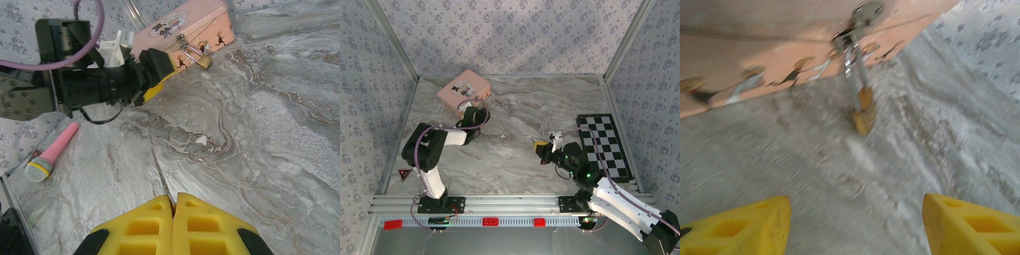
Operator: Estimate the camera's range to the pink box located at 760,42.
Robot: Approximately 0.087 m.
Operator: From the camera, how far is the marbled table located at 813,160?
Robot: Approximately 0.143 m.
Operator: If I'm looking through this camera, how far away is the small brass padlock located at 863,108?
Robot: Approximately 0.154 m.
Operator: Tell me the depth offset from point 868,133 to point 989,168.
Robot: Approximately 0.100 m.
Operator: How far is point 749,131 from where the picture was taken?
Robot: Approximately 0.126 m.
